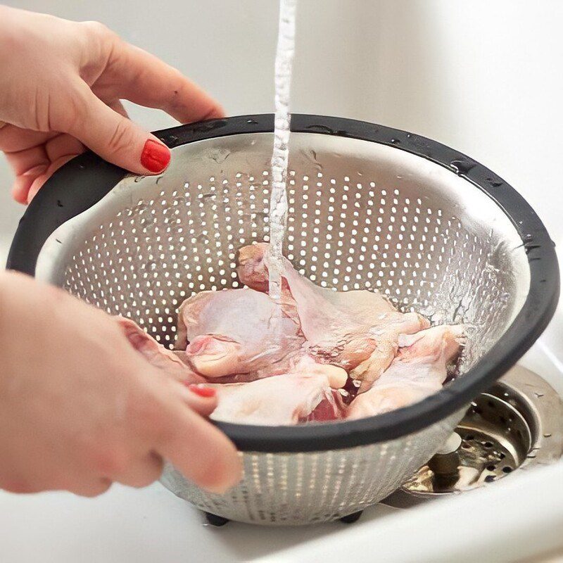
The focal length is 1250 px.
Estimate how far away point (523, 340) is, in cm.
49.6
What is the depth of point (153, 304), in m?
0.659
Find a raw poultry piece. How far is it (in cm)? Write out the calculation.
Location: (336, 317)
Opposite edges: (238, 261), (395, 352)
Span in the image = sqrt((395 - 238)^2 + (352 - 261)^2) = 181 px
Real span: about 9.4 cm
Distance from the camera = focal length * real span / span in the image = 1250 * 9.4 / 181 = 64.9 cm
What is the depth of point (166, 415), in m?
0.443
